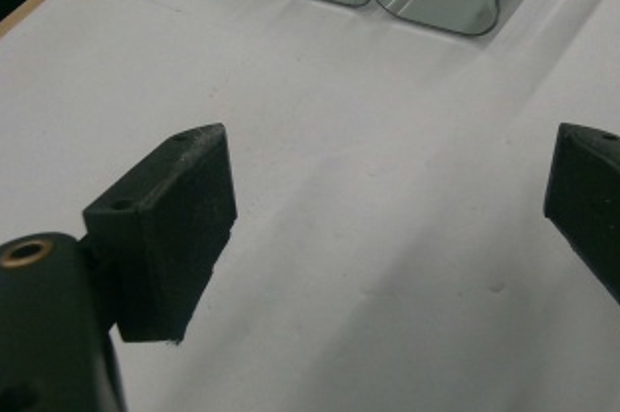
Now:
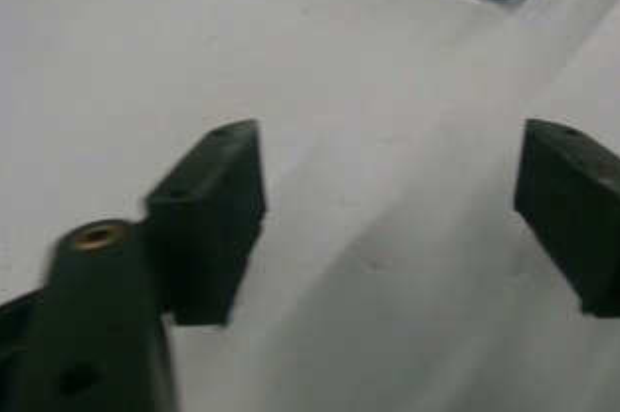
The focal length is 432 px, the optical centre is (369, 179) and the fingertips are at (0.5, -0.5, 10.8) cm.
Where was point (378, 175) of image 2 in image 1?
[368, 207]
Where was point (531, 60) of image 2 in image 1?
[503, 91]
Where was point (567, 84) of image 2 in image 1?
[538, 111]
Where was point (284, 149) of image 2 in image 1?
[282, 188]
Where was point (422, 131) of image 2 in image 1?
[407, 164]
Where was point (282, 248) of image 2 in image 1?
[281, 280]
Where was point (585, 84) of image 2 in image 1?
[554, 110]
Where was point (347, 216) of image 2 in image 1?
[341, 247]
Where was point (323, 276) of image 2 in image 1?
[320, 304]
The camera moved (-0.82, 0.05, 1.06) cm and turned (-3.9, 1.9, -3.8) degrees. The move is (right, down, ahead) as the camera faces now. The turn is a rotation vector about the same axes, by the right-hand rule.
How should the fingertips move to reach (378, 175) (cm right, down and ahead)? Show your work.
In image 1: (368, 207)
Lens distortion: small
With the camera's turn undone = (368, 207) rotated by (3.9, -1.9, 3.8) degrees = (353, 177)
Shift in x = 353 - 378 = -25 px
Pixels from centre = 353 - 369 = -16 px
Depth = (focal length * move right - pixels from centre * move ahead) / shift = (432 * (-0.82) - (-16) * 1.06) / (-25) = (-354.24 - (-16.96)) / (-25) = -337.28 / (-25) = 13.5 cm
Right of the camera = (x - centre x) * depth / focal length = (378 - 369) * 13.5 / 432 = 0.3 cm
Down from the camera = (y - centre y) * depth / focal length = (175 - 179) * 13.5 / 432 = -0.1 cm
From the fingertips = (right, down, depth) - fingertips = (0.3, -0.1, 13.5) - (0.5, -0.5, 10.8) = (-0.2, 0.4, 2.7) cm
Is that point where the fingertips would close? no
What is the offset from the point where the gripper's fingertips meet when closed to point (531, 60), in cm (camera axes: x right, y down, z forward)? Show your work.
In image 1: (503, 91)
Lens distortion: small
With the camera's turn undone = (503, 91) rotated by (3.9, -1.9, 3.8) degrees = (496, 70)
Shift in x = 496 - 531 = -35 px
Pixels from centre = 496 - 369 = 127 px
Depth = (focal length * move right - pixels from centre * move ahead) / shift = (432 * (-0.82) - 127 * 1.06) / (-35) = (-354.24 - 134.62) / (-35) = -488.86 / (-35) = 14.0 cm
Right of the camera = (x - centre x) * depth / focal length = (531 - 369) * 14.0 / 432 = 5.2 cm
Down from the camera = (y - centre y) * depth / focal length = (60 - 179) * 14.0 / 432 = -3.9 cm
From the fingertips = (right, down, depth) - fingertips = (5.2, -3.9, 14.0) - (0.5, -0.5, 10.8) = (4.7, -3.4, 3.2) cm
Is that point where the fingertips would close? no
